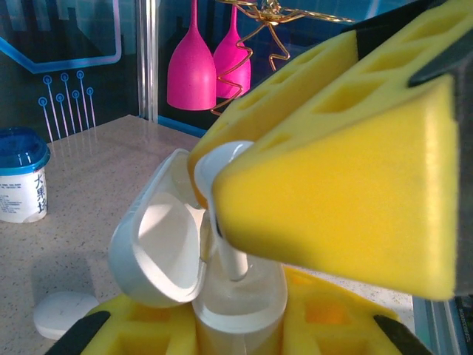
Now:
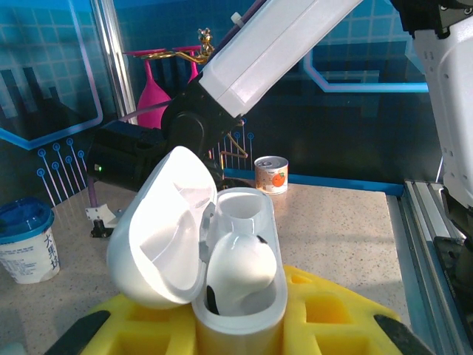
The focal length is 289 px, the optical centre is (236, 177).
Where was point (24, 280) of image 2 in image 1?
[6, 218]
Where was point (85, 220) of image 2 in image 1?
[82, 164]
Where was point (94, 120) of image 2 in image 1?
[111, 57]
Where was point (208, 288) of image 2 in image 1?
moved
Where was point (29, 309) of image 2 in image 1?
[5, 251]
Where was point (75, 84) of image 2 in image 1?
[97, 11]
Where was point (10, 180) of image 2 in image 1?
[7, 102]
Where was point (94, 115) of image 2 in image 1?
[112, 52]
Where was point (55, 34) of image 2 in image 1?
out of view
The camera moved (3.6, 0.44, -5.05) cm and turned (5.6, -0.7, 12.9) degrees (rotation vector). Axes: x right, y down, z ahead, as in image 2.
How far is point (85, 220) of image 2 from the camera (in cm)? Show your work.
Same point in image 1: (82, 164)
Lens distortion: small
With the camera's turn undone = (82, 164) rotated by (-5.6, 0.7, -12.9) degrees = (90, 226)
Parallax in y = 226 − 220 = 6 px, too small to triangulate
Estimated depth ≈ 59.4 cm
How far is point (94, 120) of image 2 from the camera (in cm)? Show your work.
Same point in image 1: (111, 57)
Lens distortion: small
With the camera's turn undone = (111, 57) rotated by (-5.6, 0.7, -12.9) degrees = (99, 118)
Parallax in x = 99 − 94 = 5 px, too small to triangulate
Estimated depth ≈ 74.2 cm
